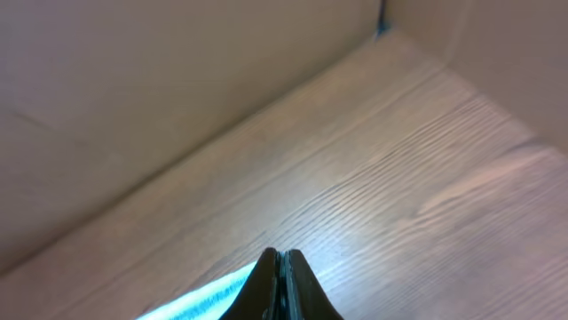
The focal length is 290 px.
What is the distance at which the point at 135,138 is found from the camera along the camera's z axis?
549 millimetres

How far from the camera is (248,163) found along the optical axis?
2.035 feet

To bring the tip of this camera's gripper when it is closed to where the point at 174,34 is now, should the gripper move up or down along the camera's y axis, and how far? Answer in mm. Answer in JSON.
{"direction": "up", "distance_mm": 220}

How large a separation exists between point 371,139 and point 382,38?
0.266 meters

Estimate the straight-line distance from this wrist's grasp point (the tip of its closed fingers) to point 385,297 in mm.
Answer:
434

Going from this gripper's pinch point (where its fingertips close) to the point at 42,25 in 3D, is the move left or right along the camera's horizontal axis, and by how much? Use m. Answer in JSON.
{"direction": "left", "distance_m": 0.275}

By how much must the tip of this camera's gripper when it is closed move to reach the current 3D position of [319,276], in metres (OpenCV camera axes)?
(0.065, 0.166, 0.396)

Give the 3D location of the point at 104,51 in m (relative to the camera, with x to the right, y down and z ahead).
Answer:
(-0.242, -0.147, 0.390)

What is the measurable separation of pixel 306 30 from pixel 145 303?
0.616 meters

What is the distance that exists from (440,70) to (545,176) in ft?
0.877

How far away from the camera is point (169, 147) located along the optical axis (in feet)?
2.049

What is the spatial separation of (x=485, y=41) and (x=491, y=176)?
228 mm

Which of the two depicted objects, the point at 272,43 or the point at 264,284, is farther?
the point at 272,43

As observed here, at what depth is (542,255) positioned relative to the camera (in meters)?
0.422

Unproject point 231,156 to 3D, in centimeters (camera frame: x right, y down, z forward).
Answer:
(-11.1, -0.6, 64.0)

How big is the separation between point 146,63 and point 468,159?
0.562 meters

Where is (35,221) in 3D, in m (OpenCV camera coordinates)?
(-0.503, 0.129, 0.584)

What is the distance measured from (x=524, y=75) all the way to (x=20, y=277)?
3.528 feet

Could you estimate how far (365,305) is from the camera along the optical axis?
45.5 centimetres

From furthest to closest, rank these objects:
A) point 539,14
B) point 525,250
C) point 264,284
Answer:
point 525,250 → point 539,14 → point 264,284

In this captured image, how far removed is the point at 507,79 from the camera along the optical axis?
0.484m

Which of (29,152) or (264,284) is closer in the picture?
(264,284)

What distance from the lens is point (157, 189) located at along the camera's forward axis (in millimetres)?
653

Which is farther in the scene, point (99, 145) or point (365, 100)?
point (365, 100)

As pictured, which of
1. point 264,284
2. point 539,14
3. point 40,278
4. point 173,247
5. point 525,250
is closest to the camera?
point 264,284

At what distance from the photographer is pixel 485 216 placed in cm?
46.2

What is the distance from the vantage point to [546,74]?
16.71 inches
